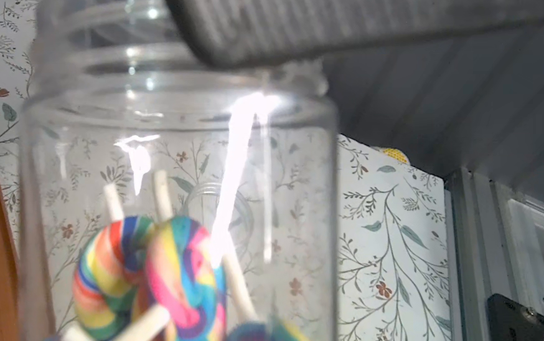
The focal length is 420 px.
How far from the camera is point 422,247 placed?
0.525 m

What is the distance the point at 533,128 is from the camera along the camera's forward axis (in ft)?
2.047

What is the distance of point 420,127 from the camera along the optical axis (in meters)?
0.650

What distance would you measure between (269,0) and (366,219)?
1.602 ft

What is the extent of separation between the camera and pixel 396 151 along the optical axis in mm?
644

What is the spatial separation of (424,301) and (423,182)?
0.181 metres

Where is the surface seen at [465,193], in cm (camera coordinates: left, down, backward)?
(-24.5, 2.9, -63.3)

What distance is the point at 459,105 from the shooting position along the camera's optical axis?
62.4 centimetres

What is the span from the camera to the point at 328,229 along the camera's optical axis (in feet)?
0.233

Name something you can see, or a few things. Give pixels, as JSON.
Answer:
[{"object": "clear jar", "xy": [178, 157]}]

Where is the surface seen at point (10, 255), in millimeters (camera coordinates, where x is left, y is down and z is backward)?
(220, 68, -314)

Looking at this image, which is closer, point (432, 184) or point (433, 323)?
point (433, 323)

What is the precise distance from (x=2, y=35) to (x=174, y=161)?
1.925ft

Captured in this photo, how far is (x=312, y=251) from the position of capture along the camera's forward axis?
2.65 inches

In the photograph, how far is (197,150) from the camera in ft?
0.184
